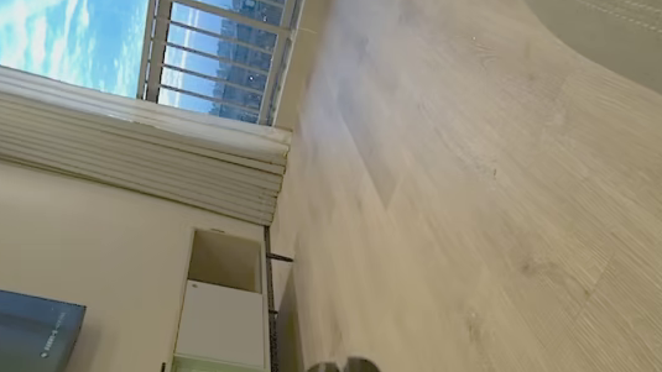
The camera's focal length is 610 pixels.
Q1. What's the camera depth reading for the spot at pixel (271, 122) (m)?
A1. 4.02

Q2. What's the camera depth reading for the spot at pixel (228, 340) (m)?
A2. 2.08

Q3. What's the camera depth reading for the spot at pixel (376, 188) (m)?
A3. 1.83

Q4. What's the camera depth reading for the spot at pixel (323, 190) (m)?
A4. 2.57

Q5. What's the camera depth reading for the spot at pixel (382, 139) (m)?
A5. 1.90

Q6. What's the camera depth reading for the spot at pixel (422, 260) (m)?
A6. 1.35

